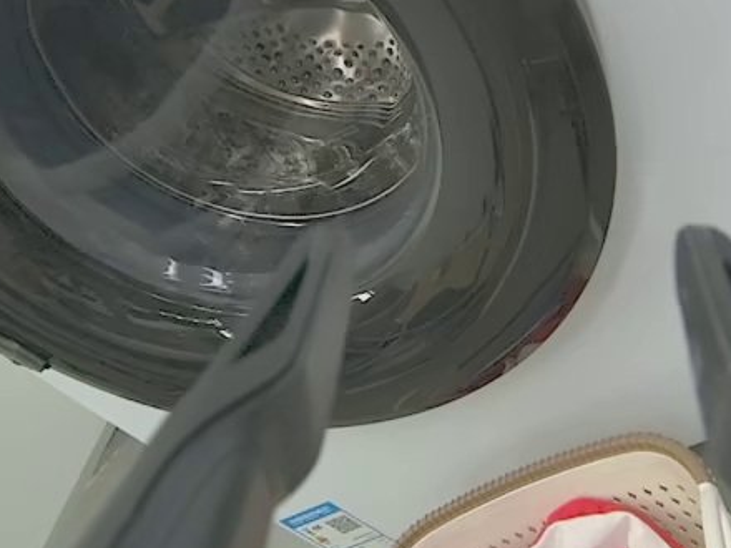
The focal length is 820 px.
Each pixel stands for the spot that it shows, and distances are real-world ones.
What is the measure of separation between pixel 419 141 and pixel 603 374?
22.7 centimetres

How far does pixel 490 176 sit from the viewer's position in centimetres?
45.7

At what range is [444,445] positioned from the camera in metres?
0.696

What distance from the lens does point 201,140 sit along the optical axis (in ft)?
1.963

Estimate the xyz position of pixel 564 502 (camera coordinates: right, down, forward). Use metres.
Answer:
(0.147, 0.170, 0.609)

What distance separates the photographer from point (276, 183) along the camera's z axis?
0.610m

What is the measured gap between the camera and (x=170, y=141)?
0.601 m

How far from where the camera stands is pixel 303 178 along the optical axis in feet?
1.978

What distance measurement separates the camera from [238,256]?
644 mm

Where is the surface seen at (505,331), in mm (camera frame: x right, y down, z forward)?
(89, 36, 519)

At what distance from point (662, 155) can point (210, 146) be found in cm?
31.6

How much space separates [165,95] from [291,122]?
0.286ft

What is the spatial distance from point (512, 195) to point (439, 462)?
0.331 meters

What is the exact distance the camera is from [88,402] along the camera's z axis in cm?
72.9

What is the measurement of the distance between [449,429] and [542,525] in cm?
10.5

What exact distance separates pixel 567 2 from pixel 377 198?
0.848 feet

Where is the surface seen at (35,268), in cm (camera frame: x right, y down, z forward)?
(-22.4, -0.6, 60.5)

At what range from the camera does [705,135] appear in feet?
1.477
